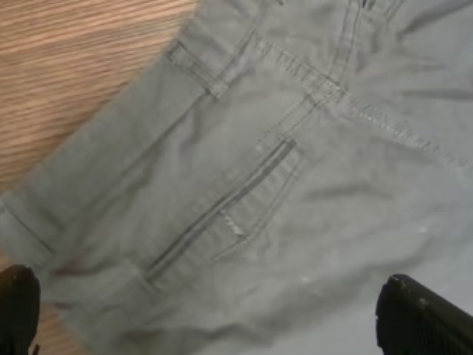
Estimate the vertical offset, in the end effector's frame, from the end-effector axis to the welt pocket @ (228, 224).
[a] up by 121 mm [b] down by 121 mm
[b]

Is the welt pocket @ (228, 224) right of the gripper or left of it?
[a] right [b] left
[a]

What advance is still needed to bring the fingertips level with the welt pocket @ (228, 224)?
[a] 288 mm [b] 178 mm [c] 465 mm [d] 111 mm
[b]

